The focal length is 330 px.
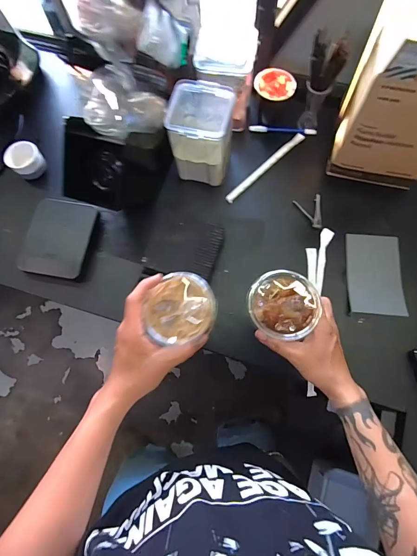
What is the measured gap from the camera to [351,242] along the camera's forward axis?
0.65 metres

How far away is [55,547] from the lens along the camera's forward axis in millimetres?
336

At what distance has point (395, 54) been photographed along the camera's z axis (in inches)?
16.21

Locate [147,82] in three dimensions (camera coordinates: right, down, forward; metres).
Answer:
(-0.103, -0.332, 0.553)

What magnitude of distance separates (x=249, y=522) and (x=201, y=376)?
121.4 cm

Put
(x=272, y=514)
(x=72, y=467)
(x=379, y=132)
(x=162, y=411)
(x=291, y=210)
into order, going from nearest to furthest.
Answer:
(x=272, y=514), (x=72, y=467), (x=379, y=132), (x=291, y=210), (x=162, y=411)

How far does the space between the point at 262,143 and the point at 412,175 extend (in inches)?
12.38

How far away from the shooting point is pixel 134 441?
1.38 metres

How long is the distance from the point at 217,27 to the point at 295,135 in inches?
11.40

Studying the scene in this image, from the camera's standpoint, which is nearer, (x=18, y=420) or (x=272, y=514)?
(x=272, y=514)

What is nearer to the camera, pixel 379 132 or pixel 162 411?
pixel 379 132

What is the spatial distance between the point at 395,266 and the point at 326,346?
0.967 feet

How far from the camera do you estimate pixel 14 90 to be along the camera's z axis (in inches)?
31.40

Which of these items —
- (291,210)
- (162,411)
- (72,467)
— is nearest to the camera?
(72,467)

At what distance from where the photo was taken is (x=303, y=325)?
434 millimetres

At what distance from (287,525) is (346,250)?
1.619 feet

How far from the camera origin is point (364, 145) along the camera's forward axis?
0.59m

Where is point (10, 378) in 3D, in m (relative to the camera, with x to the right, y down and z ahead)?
(-0.938, 0.477, 1.543)

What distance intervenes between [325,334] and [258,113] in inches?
21.16

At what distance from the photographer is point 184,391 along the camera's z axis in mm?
1479

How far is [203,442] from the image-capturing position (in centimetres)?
139.1

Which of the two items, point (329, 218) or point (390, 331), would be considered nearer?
point (390, 331)

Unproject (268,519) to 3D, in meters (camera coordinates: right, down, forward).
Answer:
(0.058, 0.232, 0.312)
